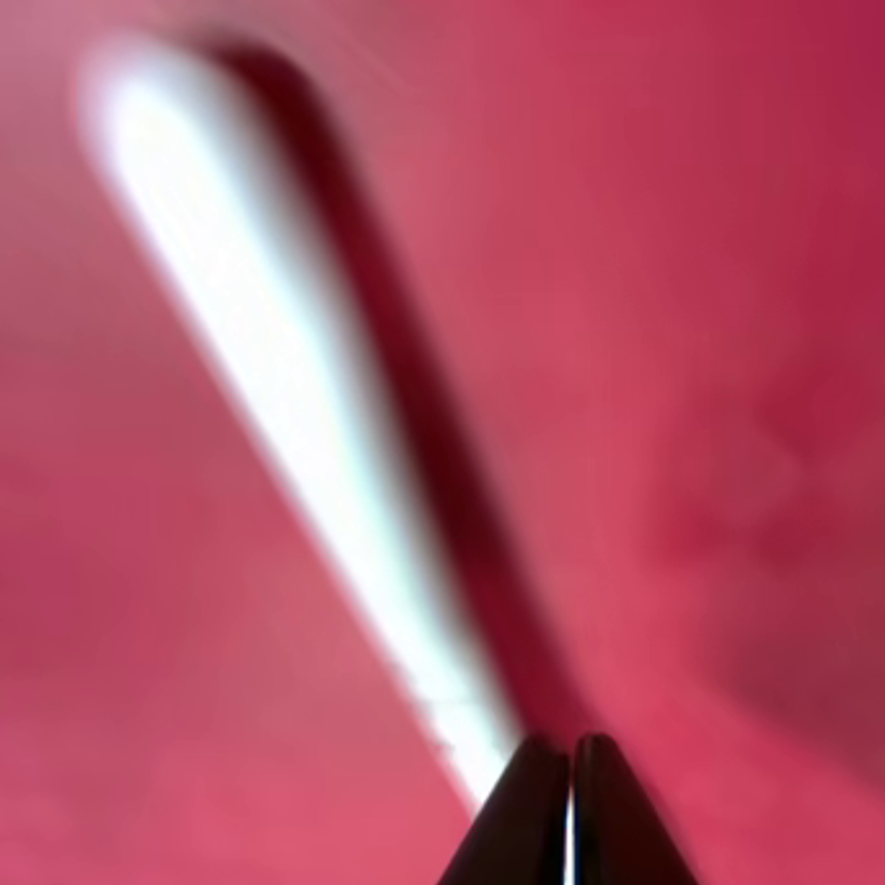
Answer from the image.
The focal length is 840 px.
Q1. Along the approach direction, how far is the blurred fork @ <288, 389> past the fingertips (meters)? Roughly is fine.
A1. Looks like 0.04 m.

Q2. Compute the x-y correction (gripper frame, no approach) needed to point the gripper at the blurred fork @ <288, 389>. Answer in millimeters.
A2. Aligning the claw with the blurred fork @ <288, 389> in gripper coordinates takes 38 mm left and 33 mm up.

